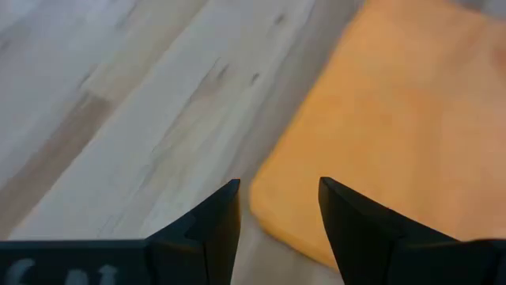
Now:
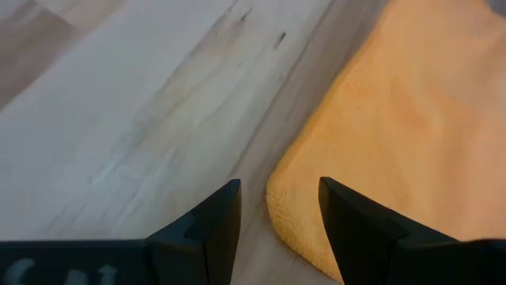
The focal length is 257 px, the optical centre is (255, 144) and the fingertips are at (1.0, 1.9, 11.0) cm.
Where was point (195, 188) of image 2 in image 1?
[194, 199]
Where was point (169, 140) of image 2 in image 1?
[174, 167]
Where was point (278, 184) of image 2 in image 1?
[259, 188]
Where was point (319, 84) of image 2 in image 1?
[291, 104]
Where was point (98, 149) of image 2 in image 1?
[126, 180]
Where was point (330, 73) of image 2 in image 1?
[299, 94]
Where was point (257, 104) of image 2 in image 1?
[239, 129]
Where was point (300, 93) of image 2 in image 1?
[275, 114]
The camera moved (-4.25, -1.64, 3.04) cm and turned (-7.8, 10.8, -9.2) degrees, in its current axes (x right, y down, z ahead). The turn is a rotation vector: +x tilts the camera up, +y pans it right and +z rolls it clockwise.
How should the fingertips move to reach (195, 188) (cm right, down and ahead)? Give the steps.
In image 1: (194, 199)
Lens distortion: small
With the camera's turn undone = (194, 199) rotated by (7.8, -10.8, 9.2) degrees = (136, 151)
Disparity in x = 136 − 195 = -59 px
Pixels from centre = 136 − 255 = -119 px
Depth = (focal length × move right − pixels from centre × move ahead) ÷ disparity = (257 × (-4.25) − (-119) × 3.04) ÷ (-59) = (-1092.25 − (-361.76)) ÷ (-59) = -730.49 ÷ (-59) = 12.4 cm
Right of the camera = (x − centre x) × depth ÷ focal length = (195 − 255) × 12.4 ÷ 257 = -2.9 cm
Down from the camera = (y − centre y) × depth ÷ focal length = (188 − 144) × 12.4 ÷ 257 = 2.1 cm
Offset = (right, down, depth) − fingertips = (-2.9, 2.1, 12.4) − (1.0, 1.9, 11.0) = (-3.9, 0.2, 1.4) cm
Would the fingertips close on that exact spot? maybe
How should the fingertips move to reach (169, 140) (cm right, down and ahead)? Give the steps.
In image 1: (174, 167)
Lens distortion: small
With the camera's turn undone = (174, 167) rotated by (7.8, -10.8, 9.2) degrees = (117, 114)
Disparity in x = 117 − 169 = -52 px
Pixels from centre = 117 − 255 = -138 px
Depth = (focal length × move right − pixels from centre × move ahead) ÷ disparity = (257 × (-4.25) − (-138) × 3.04) ÷ (-52) = (-1092.25 − (-419.52)) ÷ (-52) = -672.73 ÷ (-52) = 12.9 cm
Right of the camera = (x − centre x) × depth ÷ focal length = (169 − 255) × 12.9 ÷ 257 = -4.3 cm
Down from the camera = (y − centre y) × depth ÷ focal length = (140 − 144) × 12.9 ÷ 257 = -0.2 cm
Offset = (right, down, depth) − fingertips = (-4.3, -0.2, 12.9) − (1.0, 1.9, 11.0) = (-5.3, -2.1, 1.9) cm
Would the fingertips close on that exact spot? no
